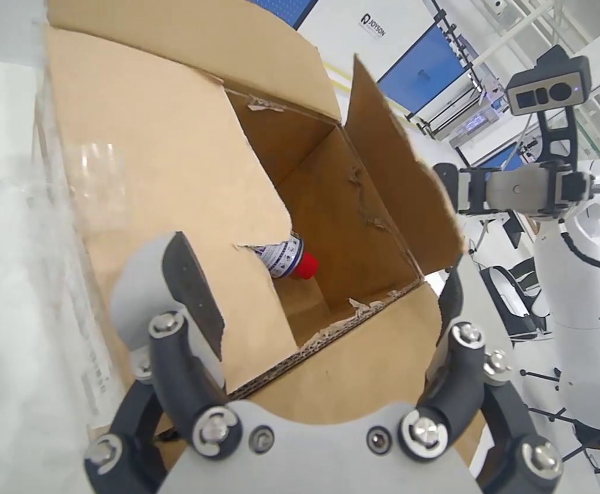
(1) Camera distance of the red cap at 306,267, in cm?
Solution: Approx. 37.0cm.
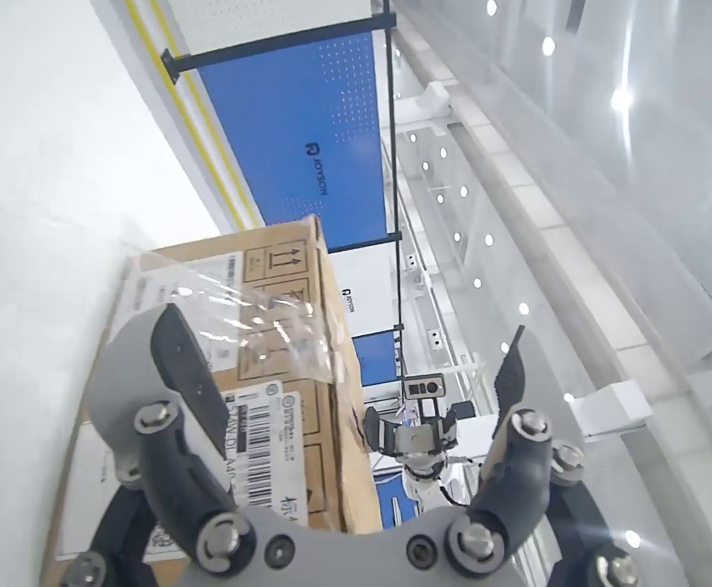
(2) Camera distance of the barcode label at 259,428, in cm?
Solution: Approx. 18.9cm.
